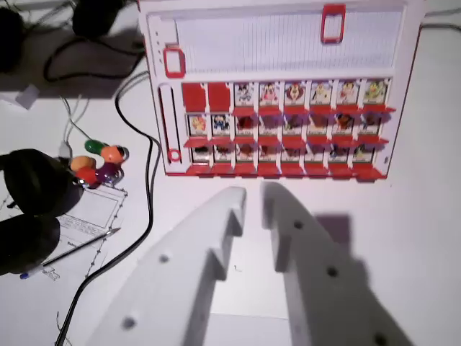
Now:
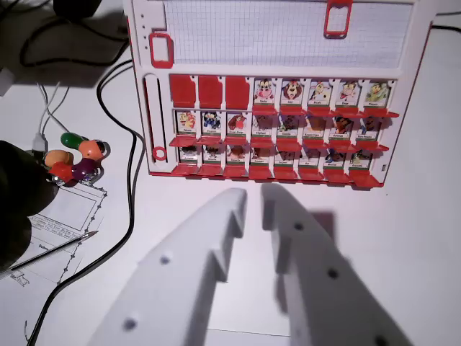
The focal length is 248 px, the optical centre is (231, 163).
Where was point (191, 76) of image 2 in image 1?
[202, 83]
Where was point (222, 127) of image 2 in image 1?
[231, 129]
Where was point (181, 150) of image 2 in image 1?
[194, 151]
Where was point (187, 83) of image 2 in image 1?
[198, 90]
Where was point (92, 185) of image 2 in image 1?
[114, 187]
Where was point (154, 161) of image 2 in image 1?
[169, 163]
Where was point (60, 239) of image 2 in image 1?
[87, 236]
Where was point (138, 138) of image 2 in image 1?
[154, 142]
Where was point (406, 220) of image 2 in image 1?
[410, 211]
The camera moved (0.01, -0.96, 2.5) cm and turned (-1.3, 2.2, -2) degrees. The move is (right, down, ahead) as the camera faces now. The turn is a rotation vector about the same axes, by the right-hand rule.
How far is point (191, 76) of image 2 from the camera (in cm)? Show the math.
Same point in image 1: (202, 83)
Lens distortion: small
Corrected for the turn = (202, 83) rotated by (1.3, -2.2, 2) degrees = (195, 75)
Shift in x = 195 - 191 = 4 px, too small to triangulate
Depth by eye ≈ 28.1 cm
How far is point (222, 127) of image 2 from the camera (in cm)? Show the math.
Same point in image 1: (231, 129)
Lens distortion: small
Corrected for the turn = (231, 129) rotated by (1.3, -2.2, 2) degrees = (223, 123)
Shift in y = 123 - 127 = -4 px, too small to triangulate
Depth by eye ≈ 30.6 cm
